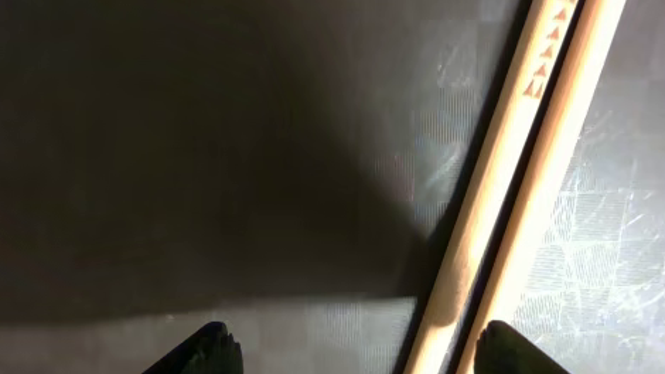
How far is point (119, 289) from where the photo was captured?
10.8cm

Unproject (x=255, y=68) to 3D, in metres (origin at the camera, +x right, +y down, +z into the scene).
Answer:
(-0.015, -0.024, 0.093)

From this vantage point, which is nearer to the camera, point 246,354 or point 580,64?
point 580,64

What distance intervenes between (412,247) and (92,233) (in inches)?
2.82

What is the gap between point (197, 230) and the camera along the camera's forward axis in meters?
0.10

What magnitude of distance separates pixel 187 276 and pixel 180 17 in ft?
0.18

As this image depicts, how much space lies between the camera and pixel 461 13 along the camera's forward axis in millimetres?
89

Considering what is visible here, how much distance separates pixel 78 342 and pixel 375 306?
0.07m

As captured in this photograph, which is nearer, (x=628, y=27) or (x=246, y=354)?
(x=628, y=27)

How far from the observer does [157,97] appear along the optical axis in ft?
0.31

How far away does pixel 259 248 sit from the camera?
0.346 ft

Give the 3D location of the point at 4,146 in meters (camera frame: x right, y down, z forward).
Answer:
(-0.068, -0.008, 0.097)

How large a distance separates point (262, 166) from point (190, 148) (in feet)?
0.05

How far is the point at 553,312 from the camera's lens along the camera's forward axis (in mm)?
112

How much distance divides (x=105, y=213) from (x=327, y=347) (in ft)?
0.20

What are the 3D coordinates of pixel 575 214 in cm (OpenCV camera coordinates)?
(5.6, 0.6, 10.4)

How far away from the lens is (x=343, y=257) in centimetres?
10.6

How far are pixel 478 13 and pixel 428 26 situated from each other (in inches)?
0.41

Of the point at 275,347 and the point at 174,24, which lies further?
the point at 275,347

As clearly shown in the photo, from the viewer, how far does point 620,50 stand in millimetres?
92

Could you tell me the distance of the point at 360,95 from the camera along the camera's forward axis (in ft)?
0.31
